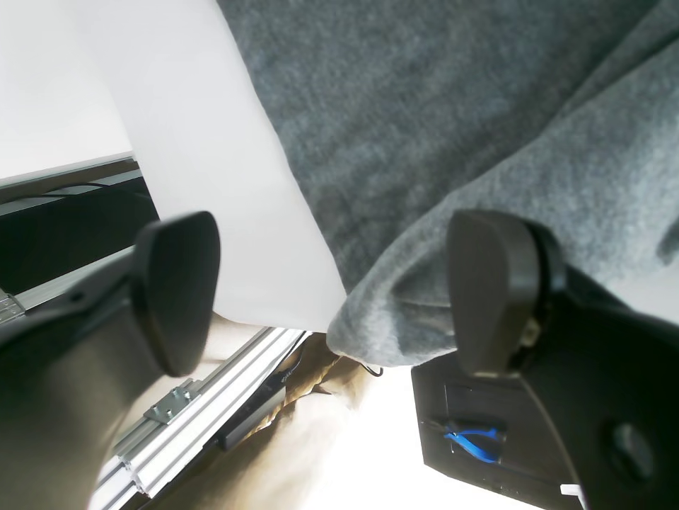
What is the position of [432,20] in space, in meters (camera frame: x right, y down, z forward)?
(0.035, -0.089, 0.146)

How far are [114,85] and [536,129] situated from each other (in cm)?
26.5

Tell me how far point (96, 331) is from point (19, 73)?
0.445 meters

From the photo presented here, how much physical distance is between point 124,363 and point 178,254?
1.00 inches

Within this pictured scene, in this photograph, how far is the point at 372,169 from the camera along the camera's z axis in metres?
0.185

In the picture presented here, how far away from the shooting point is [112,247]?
104.8 cm

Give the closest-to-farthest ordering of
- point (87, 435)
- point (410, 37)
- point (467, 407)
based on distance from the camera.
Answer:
1. point (87, 435)
2. point (410, 37)
3. point (467, 407)

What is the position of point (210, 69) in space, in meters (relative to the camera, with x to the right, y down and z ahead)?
(-0.071, -0.102, 0.212)

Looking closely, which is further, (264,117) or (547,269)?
(264,117)

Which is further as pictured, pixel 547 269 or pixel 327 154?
pixel 327 154

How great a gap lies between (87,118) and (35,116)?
51 millimetres

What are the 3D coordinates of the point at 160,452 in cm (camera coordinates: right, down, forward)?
(-22.1, 24.4, 47.2)

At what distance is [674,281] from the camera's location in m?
0.138

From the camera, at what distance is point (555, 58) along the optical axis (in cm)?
12.9

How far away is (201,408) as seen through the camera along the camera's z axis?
1.722ft

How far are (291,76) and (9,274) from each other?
100.3 cm

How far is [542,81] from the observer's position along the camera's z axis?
0.134 metres

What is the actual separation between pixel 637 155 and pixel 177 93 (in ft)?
0.760

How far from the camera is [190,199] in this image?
26.6cm

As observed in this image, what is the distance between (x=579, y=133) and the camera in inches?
4.81

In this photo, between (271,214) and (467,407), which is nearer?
(271,214)

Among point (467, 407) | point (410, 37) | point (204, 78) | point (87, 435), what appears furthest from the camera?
point (467, 407)

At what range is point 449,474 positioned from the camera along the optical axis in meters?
0.674
